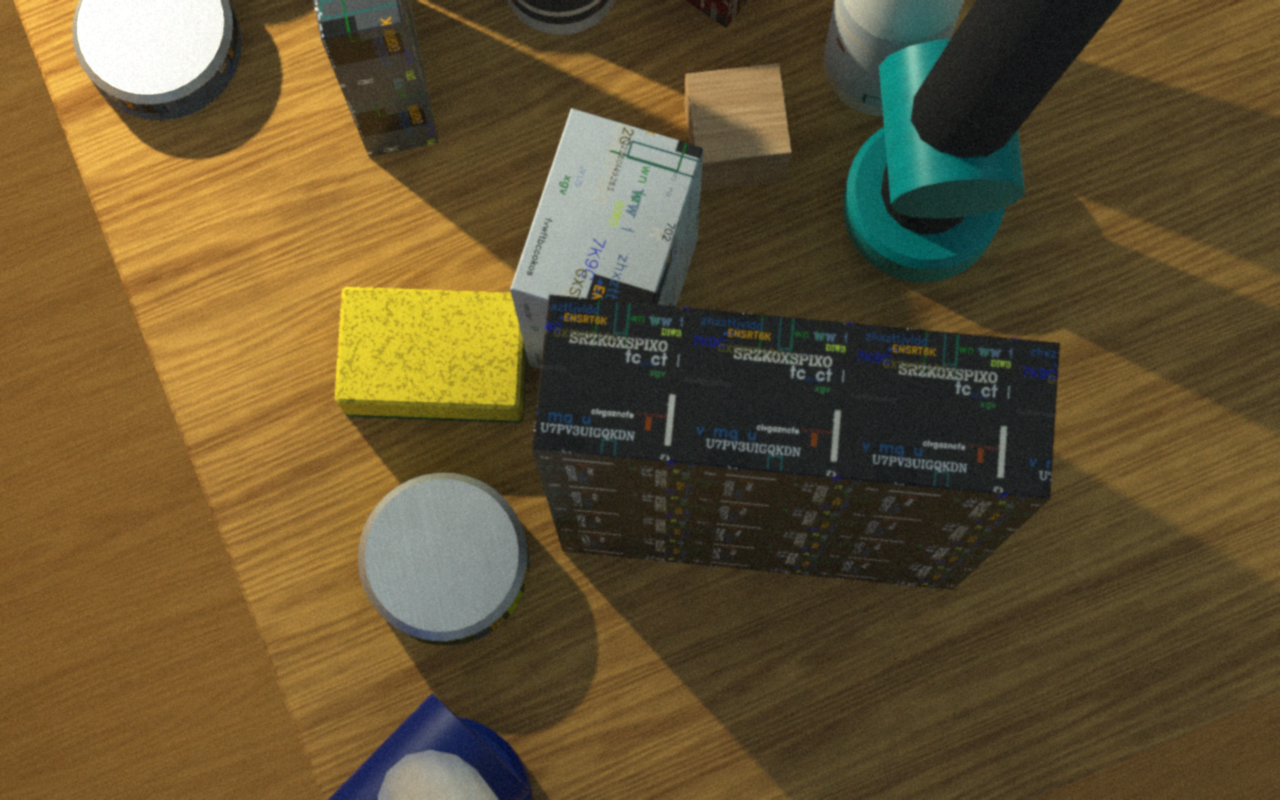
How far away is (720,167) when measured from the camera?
1157 millimetres

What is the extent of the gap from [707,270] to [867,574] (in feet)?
0.608

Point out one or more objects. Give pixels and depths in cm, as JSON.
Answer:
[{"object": "box", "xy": [789, 441], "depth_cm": 86.9}, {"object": "cube", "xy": [739, 125], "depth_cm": 115.0}]

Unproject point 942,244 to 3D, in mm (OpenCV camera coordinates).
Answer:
(156, -80, 1150)

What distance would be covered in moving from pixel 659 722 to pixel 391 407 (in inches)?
8.29

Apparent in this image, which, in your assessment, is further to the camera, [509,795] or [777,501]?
[509,795]

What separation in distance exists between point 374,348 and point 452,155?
12.6 centimetres

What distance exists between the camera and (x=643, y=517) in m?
1.013

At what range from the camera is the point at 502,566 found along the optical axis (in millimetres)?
1118

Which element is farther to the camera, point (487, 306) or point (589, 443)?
point (487, 306)

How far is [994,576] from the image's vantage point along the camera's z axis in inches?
45.29

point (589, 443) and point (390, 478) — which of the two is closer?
point (589, 443)

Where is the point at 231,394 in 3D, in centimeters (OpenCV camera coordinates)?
(-21.4, -0.3, 117.3)

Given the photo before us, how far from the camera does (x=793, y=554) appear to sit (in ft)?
3.545

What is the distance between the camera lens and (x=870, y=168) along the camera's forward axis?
1.159 metres

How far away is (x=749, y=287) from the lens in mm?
1183

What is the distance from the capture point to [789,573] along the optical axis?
3.770ft
